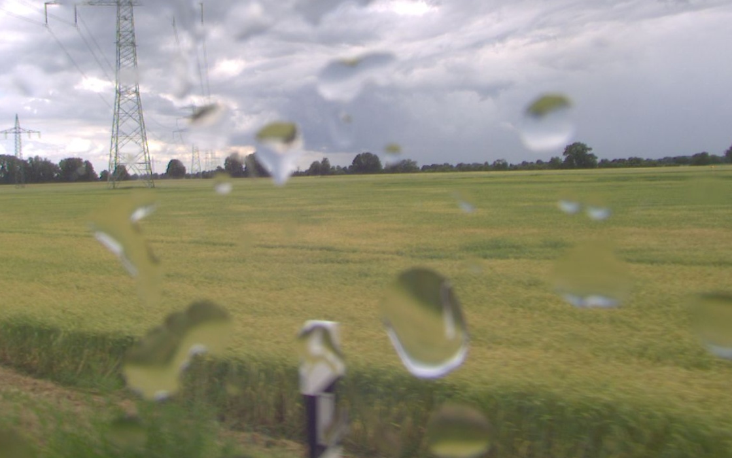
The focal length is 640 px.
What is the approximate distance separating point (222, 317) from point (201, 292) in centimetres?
247

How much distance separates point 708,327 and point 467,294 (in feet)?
12.4

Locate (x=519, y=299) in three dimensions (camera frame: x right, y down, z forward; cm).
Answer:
(265, 117, 1173)

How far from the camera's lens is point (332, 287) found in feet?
42.0

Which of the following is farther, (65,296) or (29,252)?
(29,252)

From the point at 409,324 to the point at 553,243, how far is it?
541 inches

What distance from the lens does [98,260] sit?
57.1 ft

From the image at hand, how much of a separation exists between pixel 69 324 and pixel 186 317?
1.70 m

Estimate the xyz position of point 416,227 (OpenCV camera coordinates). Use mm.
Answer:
(2160, -74, 29095)

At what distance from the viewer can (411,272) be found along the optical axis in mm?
14968

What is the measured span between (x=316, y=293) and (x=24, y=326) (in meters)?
5.24

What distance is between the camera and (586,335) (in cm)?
913

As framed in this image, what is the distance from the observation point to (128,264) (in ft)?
54.8

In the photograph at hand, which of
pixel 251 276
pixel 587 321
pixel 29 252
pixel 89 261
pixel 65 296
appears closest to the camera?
pixel 587 321

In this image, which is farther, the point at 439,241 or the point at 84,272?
the point at 439,241

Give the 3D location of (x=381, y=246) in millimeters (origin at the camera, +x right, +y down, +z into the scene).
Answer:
(468, 540, 21495)

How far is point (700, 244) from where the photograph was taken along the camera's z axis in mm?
21781

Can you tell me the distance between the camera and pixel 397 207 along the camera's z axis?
1921 inches

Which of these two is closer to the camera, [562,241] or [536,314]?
[536,314]

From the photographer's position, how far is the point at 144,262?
56.7 feet

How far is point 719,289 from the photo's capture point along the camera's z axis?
1311cm

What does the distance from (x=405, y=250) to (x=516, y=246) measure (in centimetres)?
347

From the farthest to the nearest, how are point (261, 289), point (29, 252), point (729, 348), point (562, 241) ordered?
point (562, 241) → point (29, 252) → point (261, 289) → point (729, 348)
